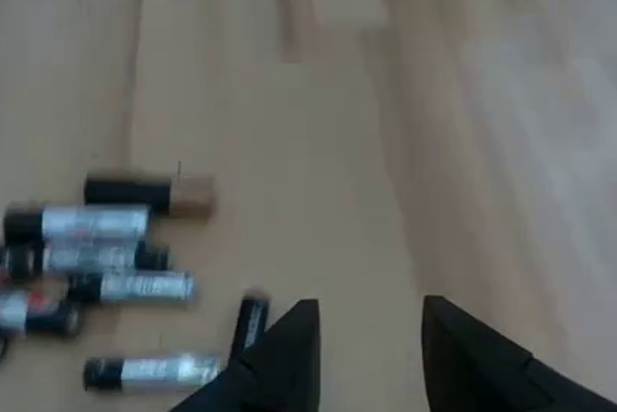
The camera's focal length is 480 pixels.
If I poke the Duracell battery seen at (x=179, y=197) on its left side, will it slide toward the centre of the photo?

yes

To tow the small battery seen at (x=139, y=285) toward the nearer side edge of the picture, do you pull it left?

yes

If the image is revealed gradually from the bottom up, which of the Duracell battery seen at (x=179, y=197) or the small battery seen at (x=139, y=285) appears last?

the Duracell battery

